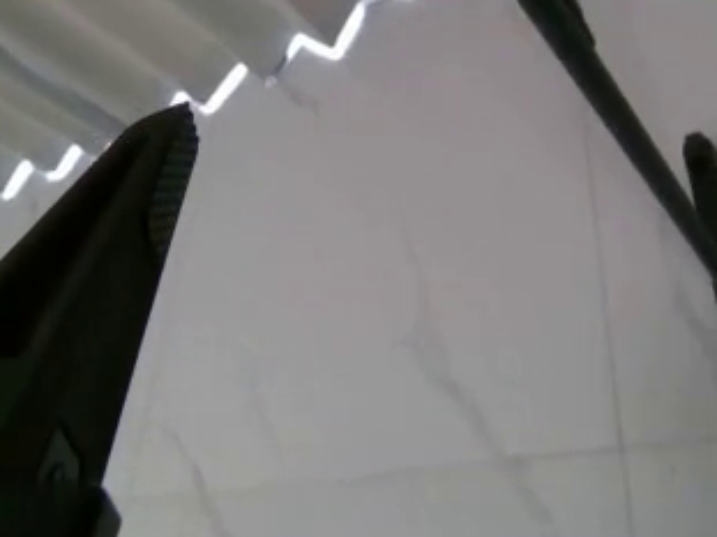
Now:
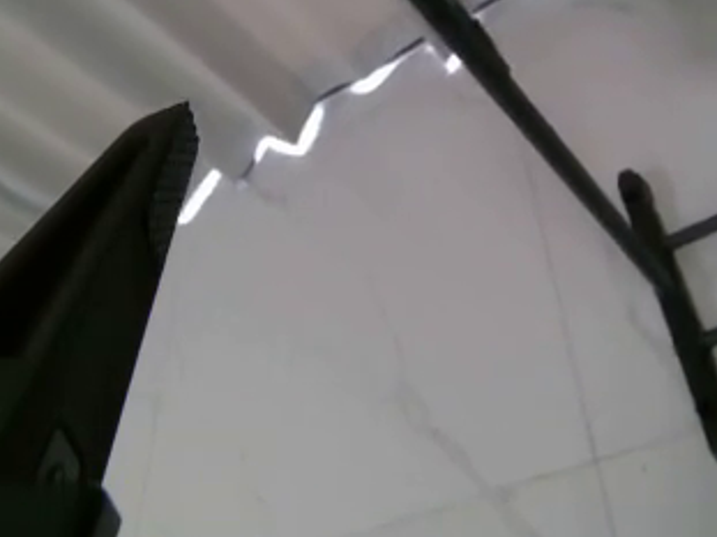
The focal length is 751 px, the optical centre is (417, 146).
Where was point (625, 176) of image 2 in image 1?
[693, 140]
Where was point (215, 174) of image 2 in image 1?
[242, 68]
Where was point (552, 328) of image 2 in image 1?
[590, 297]
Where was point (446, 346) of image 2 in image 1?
[472, 296]
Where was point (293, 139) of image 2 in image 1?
[330, 40]
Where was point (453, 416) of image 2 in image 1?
[472, 372]
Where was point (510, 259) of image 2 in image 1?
[552, 212]
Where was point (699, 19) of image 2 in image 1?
out of view
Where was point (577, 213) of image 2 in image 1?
[633, 172]
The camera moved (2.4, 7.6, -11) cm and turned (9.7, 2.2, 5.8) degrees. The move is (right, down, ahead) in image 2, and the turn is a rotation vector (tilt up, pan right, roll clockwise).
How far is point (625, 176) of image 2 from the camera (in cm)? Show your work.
Match in image 1: (693, 140)
Lens distortion: small
With the camera's turn undone = (693, 140) rotated by (-9.7, -2.2, -5.8) degrees = (668, 241)
Shift in y = 241 - 176 = 65 px
Pixels from centre = 241 - 146 = 95 px
Depth = (focal length * move down - pixels from centre * move ahead) / shift = (751 * 7.6 - 95 * (-11)) / 65 = (5707.6 - (-1045)) / 65 = 6752.6 / 65 = 103.9 cm
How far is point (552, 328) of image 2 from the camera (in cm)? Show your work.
Match in image 1: (590, 297)
Lens distortion: small
With the camera's turn undone = (590, 297) rotated by (-9.7, -2.2, -5.8) degrees = (589, 415)
Shift in y = 415 - 328 = 87 px
Pixels from centre = 415 - 146 = 269 px
Depth = (focal length * move down - pixels from centre * move ahead) / shift = (751 * 7.6 - 269 * (-11)) / 87 = (5707.6 - (-2959)) / 87 = 8666.6 / 87 = 99.6 cm
